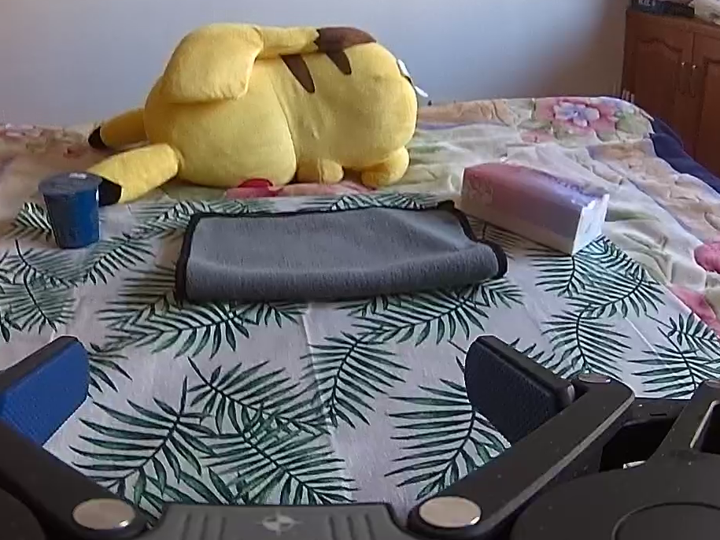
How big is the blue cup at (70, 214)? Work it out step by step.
Physical size ≈ 7.9 cm
Opposite edges: (70, 172), (70, 248)
Size in the image = 248 - 172 = 76 px
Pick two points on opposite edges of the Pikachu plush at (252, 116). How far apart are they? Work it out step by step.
Physical size ≈ 21.2 cm
Opposite edges: (247, 25), (256, 178)
Size in the image = sqrt((256 - 247)^2 + (178 - 25)^2) = 153 px
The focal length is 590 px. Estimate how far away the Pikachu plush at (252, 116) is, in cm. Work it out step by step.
Distance from the camera = focal length * physical size / size in the image = 590 * 21.2 / 153 = 81.8 cm
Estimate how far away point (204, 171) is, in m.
0.758
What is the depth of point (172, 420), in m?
0.351
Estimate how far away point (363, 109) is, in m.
0.778
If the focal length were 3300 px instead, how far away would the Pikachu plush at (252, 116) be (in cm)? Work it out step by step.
Distance from the camera = focal length * physical size / size in the image = 3300 * 21.2 / 153 = 457.3 cm
